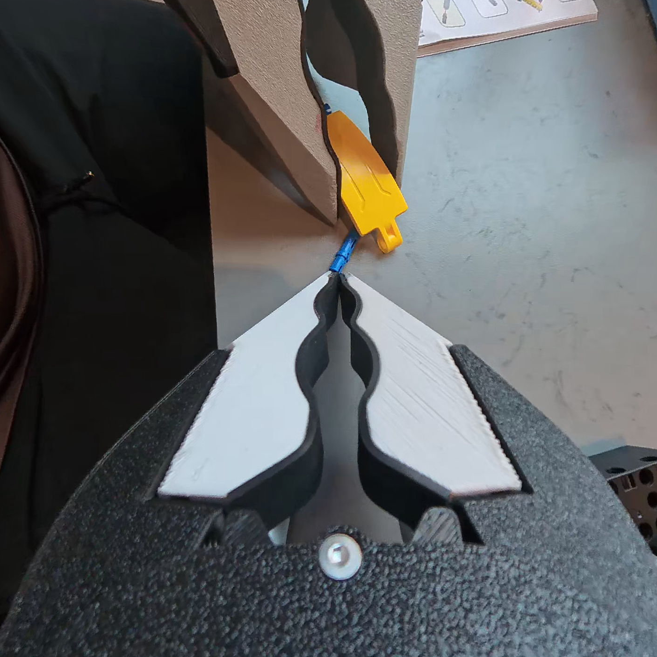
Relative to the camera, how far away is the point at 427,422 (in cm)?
7.7

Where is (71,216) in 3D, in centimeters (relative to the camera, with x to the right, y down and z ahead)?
(-16.3, -7.2, 24.6)

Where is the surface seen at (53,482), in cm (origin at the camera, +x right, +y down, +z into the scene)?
(-14.1, 7.9, 20.4)

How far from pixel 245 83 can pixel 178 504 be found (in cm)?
11.0

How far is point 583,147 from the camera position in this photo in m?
0.19

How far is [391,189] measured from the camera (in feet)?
0.49

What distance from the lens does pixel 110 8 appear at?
28.6 cm

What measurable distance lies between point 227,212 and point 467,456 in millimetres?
128

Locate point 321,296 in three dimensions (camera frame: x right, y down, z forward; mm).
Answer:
(-2, -11, 121)

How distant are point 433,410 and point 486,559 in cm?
3.1

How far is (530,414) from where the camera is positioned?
78mm

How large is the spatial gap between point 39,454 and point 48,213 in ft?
0.47

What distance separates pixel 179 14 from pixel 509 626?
0.14m

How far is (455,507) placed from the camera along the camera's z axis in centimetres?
6.3

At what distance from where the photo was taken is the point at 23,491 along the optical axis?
0.655 feet

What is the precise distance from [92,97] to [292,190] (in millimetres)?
218

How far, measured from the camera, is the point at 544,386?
161 mm

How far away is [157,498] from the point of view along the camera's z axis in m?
0.07
